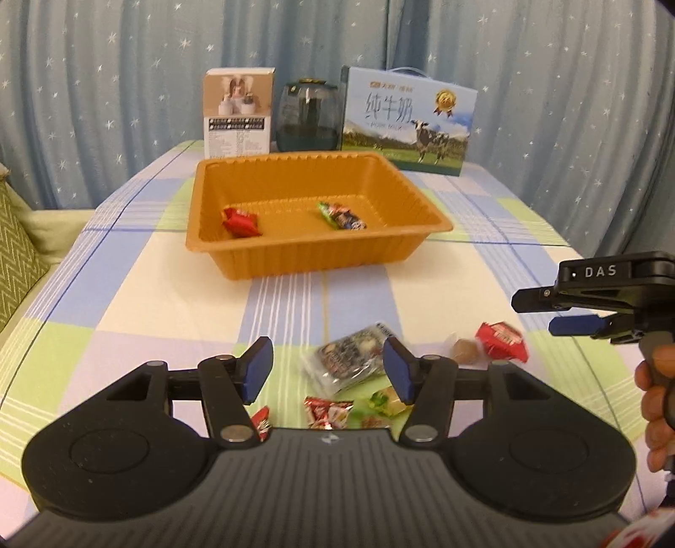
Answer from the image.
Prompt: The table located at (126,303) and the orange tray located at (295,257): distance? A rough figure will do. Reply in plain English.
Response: As the crow flies, the table located at (126,303) to the orange tray located at (295,257) is 18cm.

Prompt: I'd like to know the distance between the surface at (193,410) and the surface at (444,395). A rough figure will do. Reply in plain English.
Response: The distance from the surface at (193,410) to the surface at (444,395) is 19cm.

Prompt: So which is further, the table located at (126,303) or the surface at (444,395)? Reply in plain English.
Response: Ranking the table located at (126,303) and the surface at (444,395) by depth, the farther comes out as the table located at (126,303).

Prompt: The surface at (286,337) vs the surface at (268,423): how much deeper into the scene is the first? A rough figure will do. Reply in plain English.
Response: Along the viewing axis, the surface at (286,337) lies beyond the surface at (268,423) by 7cm.

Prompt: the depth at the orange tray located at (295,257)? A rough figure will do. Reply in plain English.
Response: The camera is separated from the orange tray located at (295,257) by 31cm.

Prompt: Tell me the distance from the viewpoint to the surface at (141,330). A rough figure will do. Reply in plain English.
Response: The camera is separated from the surface at (141,330) by 25cm.

